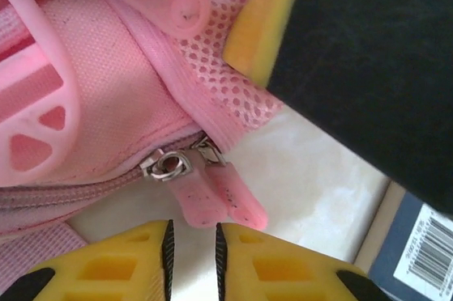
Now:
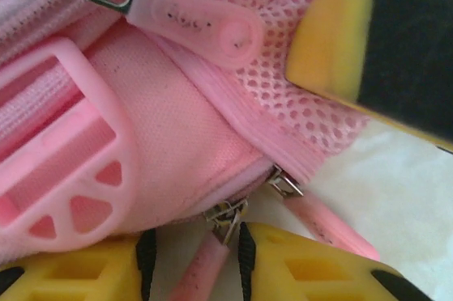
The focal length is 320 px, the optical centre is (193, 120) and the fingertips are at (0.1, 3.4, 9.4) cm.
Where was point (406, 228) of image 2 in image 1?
[287, 193]
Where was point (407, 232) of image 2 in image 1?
[288, 196]
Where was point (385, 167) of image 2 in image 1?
[279, 141]
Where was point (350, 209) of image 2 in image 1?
[248, 175]
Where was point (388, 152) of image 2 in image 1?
[284, 129]
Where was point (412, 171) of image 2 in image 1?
[299, 146]
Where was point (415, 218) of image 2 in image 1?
[295, 184]
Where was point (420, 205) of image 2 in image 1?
[301, 174]
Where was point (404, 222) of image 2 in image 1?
[287, 188]
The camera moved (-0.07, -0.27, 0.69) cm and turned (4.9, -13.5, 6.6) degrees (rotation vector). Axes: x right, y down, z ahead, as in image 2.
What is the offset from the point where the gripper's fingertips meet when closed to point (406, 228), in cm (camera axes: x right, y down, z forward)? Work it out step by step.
In image 1: (287, 193)
Lens distortion: small, but the shift is too small to rely on once the turn is undone
Estimated depth ≈ 9.5 cm
Right of the camera = (x − centre x) × depth ÷ focal length = (406 − 193) × 9.5 ÷ 320 = 6.3 cm
Down from the camera = (y − centre y) × depth ÷ focal length = (228 − 120) × 9.5 ÷ 320 = 3.2 cm
Offset = (right, down, depth) − fingertips = (6.3, 3.2, 9.5) − (0.1, 3.4, 9.4) = (6.2, -0.2, 0.1) cm
Between the fingers? no
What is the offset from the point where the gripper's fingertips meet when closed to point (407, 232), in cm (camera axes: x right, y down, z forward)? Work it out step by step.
In image 1: (288, 196)
Lens distortion: small, but the shift is too small to rely on once the turn is undone
Estimated depth ≈ 9.4 cm
Right of the camera = (x − centre x) × depth ÷ focal length = (407 − 193) × 9.4 ÷ 320 = 6.3 cm
Down from the camera = (y − centre y) × depth ÷ focal length = (232 − 120) × 9.4 ÷ 320 = 3.3 cm
Offset = (right, down, depth) − fingertips = (6.3, 3.3, 9.4) − (0.1, 3.4, 9.4) = (6.2, -0.1, 0.0) cm
Between the fingers? no
